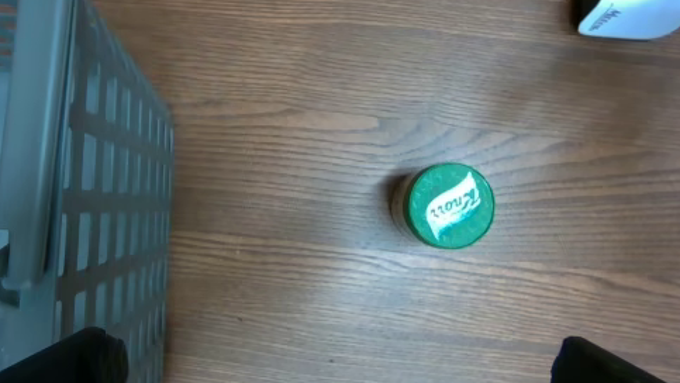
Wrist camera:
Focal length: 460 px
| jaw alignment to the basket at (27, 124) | 9.9 centimeters to the left, then 2.7 centimeters up. |
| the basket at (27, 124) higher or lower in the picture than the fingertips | Higher. |
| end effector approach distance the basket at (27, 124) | 7.1 centimeters. |
